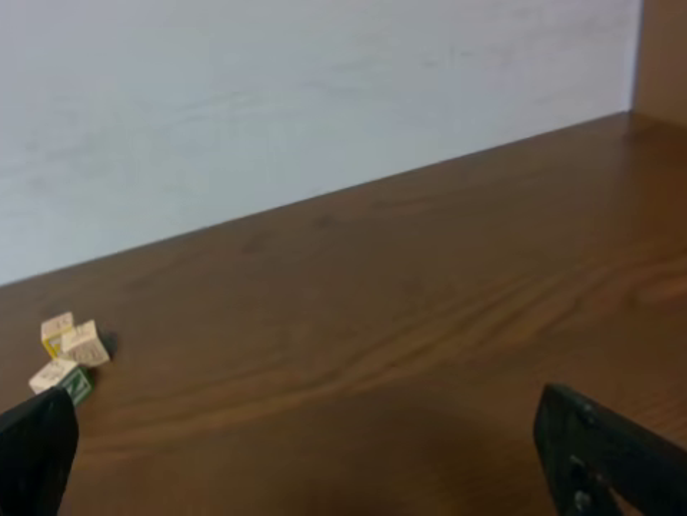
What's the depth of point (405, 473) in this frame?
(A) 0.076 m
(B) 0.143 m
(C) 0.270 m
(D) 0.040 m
(C) 0.270 m

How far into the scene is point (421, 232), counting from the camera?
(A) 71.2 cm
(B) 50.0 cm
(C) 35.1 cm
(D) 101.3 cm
(B) 50.0 cm

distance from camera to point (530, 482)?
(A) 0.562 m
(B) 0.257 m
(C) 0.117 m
(B) 0.257 m

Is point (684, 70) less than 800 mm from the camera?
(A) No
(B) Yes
(B) Yes

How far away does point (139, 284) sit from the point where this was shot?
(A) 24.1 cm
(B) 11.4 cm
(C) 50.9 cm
(C) 50.9 cm

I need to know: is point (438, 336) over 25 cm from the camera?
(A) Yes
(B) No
(A) Yes

